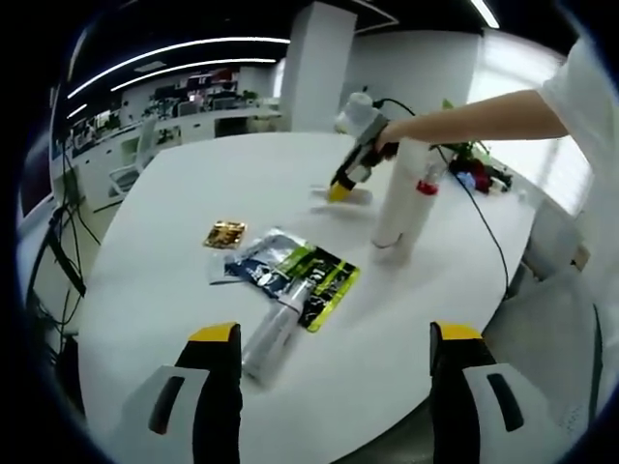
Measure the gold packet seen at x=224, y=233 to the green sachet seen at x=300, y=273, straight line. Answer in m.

roughly 0.151 meters

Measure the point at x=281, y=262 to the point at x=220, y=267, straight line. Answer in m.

roughly 0.090 meters

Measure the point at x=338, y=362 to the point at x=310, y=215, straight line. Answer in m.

roughly 0.269 meters

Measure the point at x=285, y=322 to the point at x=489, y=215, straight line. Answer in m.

roughly 0.769 meters

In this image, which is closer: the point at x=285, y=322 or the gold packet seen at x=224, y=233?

the point at x=285, y=322

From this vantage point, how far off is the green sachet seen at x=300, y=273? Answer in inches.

roughly 10.6 inches

